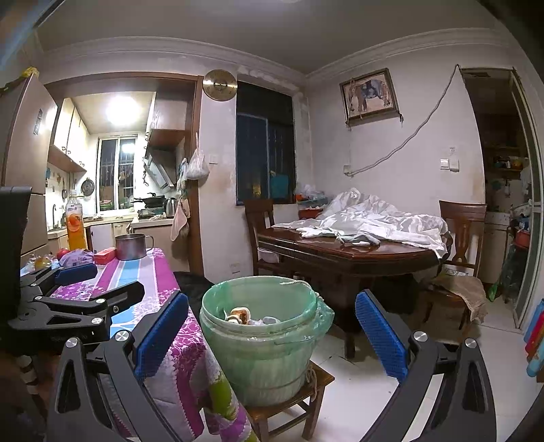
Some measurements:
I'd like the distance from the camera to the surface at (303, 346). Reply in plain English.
Relative to the camera, the surface at (303, 346) sits at a depth of 35.1cm.
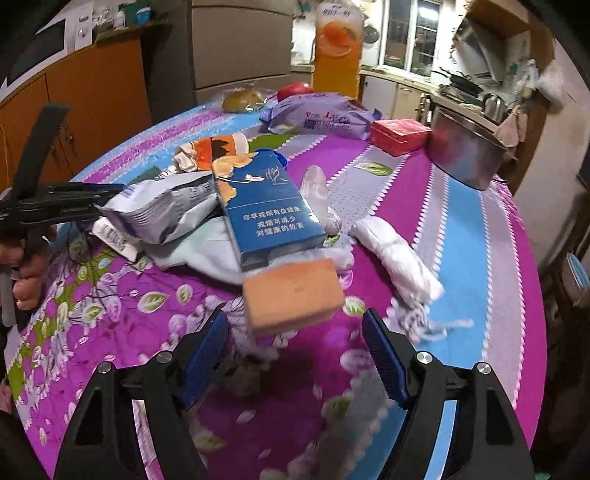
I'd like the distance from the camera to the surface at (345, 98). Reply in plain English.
Relative to the camera, the surface at (345, 98) sits at a depth of 29.5cm.
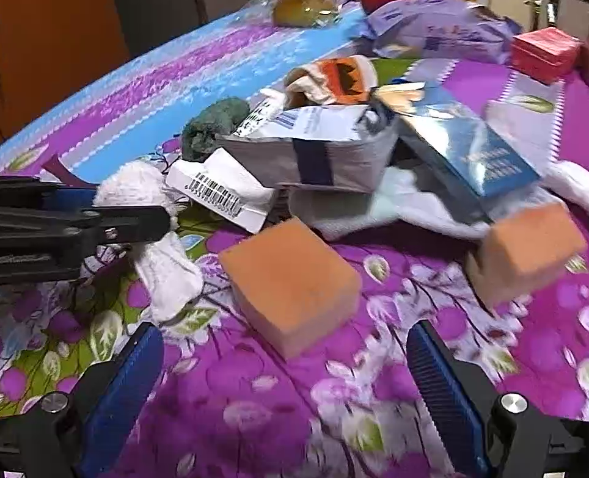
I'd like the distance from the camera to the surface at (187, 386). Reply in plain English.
Relative to the camera, the surface at (187, 386) sits at a depth of 14.7cm.
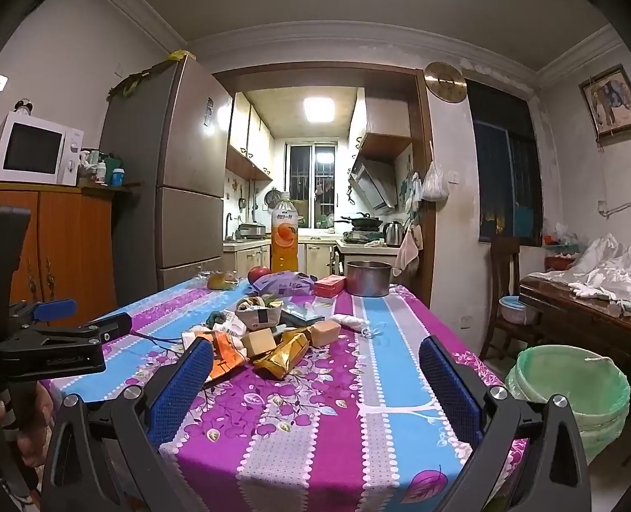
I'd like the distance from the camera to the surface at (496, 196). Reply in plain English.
Relative to the camera, the surface at (496, 196) sits at a depth of 153.7cm.
